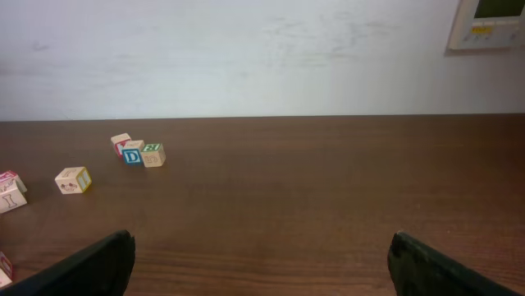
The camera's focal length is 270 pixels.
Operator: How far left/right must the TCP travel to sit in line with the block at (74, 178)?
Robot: Left 27.6 centimeters.
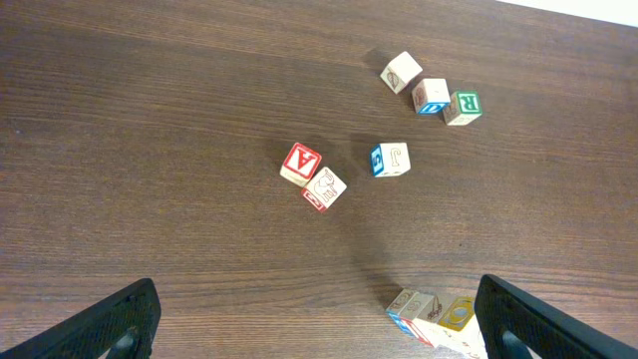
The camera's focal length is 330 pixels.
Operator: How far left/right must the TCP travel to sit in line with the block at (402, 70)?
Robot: Right 9.5 centimeters.
